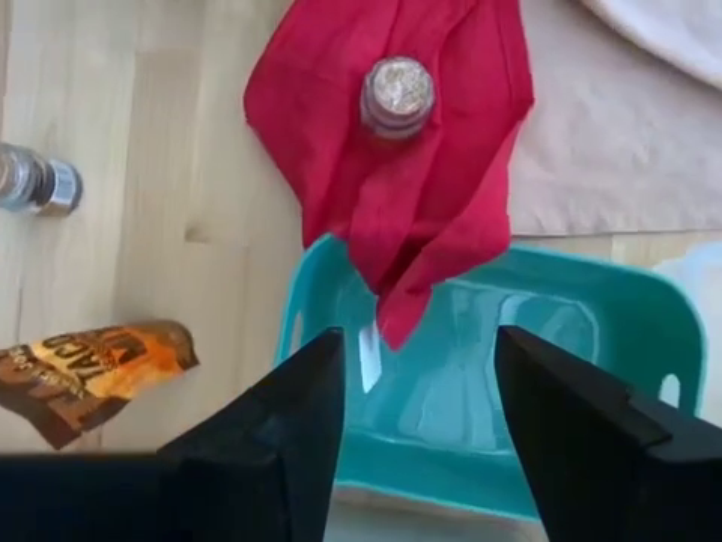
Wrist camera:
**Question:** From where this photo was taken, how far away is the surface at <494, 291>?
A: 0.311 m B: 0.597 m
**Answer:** A

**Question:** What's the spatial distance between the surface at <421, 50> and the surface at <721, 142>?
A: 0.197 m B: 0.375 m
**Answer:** A

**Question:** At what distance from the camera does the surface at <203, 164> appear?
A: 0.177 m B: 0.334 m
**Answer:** B

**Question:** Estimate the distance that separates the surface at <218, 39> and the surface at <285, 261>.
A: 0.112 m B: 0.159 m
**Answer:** B

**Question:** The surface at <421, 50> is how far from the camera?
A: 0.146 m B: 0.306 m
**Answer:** B

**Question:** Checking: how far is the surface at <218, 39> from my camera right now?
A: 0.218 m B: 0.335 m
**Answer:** B

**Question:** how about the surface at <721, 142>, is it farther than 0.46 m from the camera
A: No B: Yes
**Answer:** A

